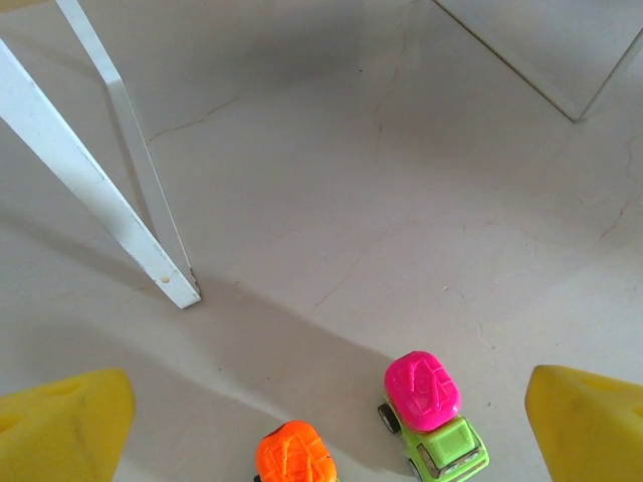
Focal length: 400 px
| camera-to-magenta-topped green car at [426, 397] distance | 0.152 m |
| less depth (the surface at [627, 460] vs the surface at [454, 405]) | the surface at [627, 460] |
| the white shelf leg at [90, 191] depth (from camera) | 0.125 m |
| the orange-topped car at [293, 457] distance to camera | 0.141 m |
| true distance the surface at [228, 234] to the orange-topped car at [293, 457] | 0.130 m |
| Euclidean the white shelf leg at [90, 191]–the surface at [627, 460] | 0.147 m |
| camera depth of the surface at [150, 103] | 0.289 m |
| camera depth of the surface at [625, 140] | 0.262 m |
